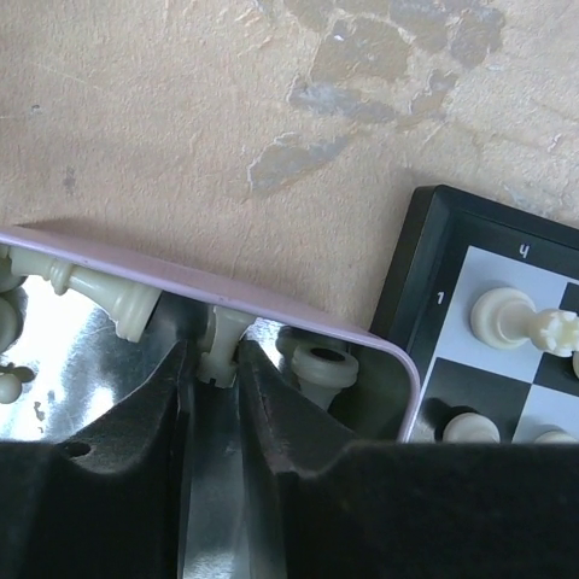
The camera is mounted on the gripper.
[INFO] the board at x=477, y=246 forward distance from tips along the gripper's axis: 22 mm
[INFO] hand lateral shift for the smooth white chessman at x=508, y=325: 79 mm to the right
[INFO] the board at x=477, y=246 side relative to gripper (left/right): Right
